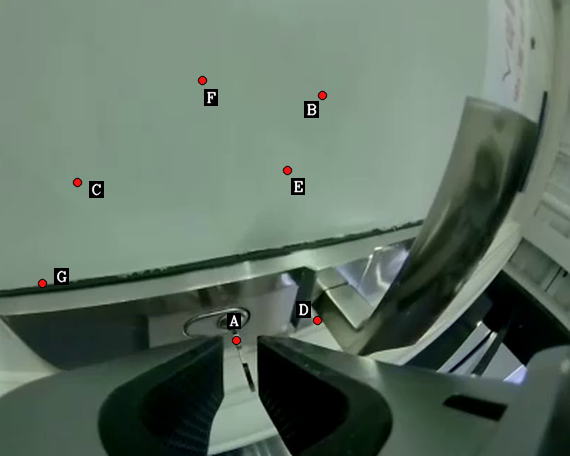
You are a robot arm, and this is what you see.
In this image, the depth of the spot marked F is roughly 0.062 m.
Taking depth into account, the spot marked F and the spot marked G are 0.114 m apart.
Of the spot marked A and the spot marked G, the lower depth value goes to the spot marked G.
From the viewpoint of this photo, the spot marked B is 0.086 m away.
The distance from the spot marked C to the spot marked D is 0.167 m.
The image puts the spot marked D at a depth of 0.157 m.
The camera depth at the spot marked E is 0.095 m.
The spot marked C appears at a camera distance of 0.053 m.
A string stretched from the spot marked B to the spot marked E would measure 0.036 m.
